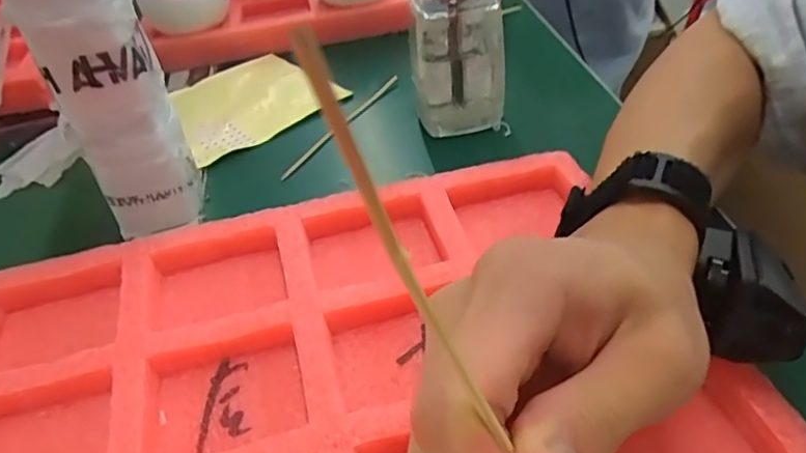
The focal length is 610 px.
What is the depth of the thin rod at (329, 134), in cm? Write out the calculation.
Edges: (280, 179), (397, 76)
Real span ~ 11.6 cm
Span in the image = sqrt((397 - 280)**2 + (179 - 76)**2) = 156 px
Distance from the camera = focal length * real span / span in the image = 610 * 11.6 / 156 = 45.4 cm
